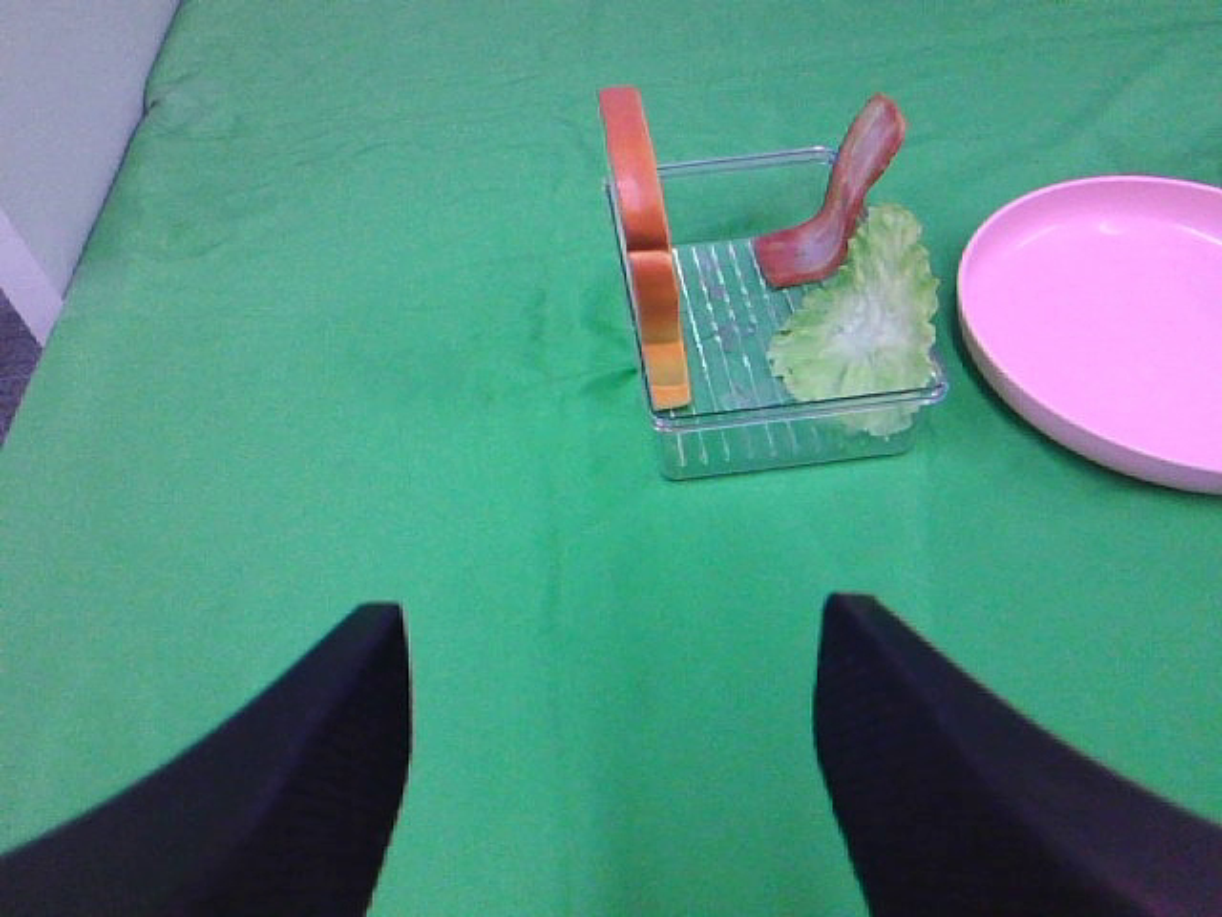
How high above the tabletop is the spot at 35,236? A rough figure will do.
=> 33 mm
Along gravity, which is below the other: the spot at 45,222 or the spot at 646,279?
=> the spot at 45,222
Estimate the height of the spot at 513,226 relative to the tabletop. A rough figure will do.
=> 0 mm
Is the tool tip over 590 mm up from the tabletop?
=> no
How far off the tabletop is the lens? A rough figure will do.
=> 359 mm
